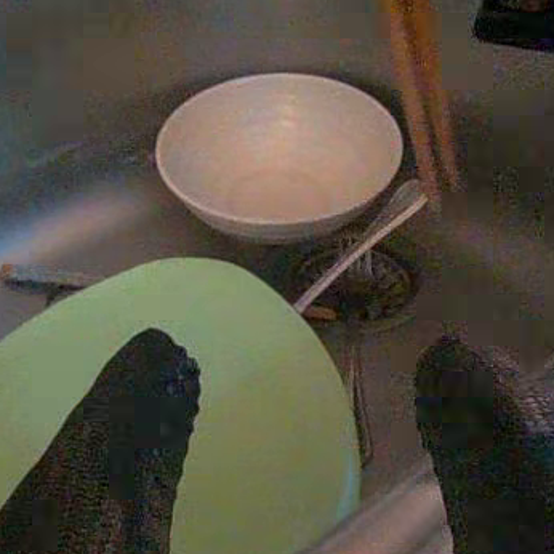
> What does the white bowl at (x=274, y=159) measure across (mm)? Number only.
155
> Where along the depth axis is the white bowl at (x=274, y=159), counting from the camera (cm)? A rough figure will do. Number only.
42
